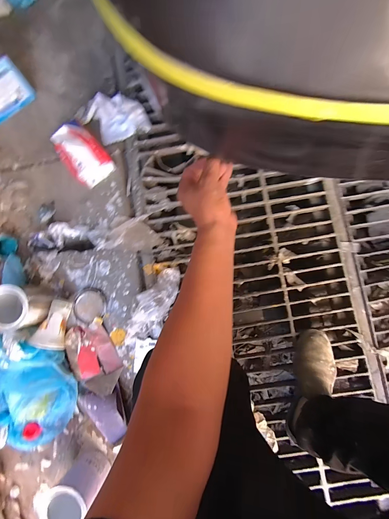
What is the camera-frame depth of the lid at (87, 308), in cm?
71.3
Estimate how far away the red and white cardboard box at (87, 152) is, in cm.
72.3
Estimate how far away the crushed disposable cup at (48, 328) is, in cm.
67.5
